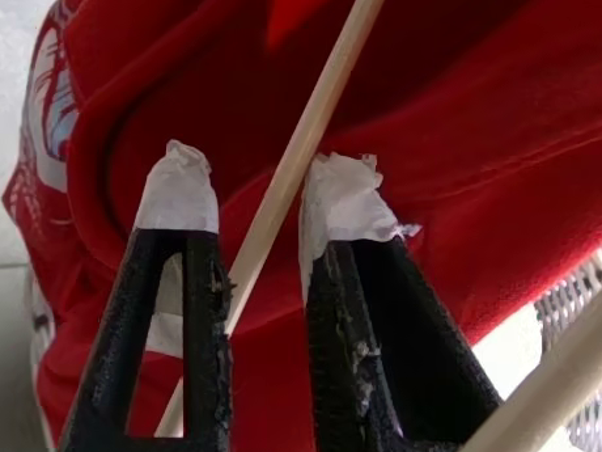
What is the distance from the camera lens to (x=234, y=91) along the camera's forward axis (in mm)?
176

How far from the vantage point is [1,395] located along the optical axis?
2.372 ft

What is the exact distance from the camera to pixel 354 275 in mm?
97

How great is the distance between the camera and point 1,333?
2.421 ft

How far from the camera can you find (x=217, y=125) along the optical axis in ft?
0.589

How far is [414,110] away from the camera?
145 millimetres

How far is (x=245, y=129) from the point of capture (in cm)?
17.6
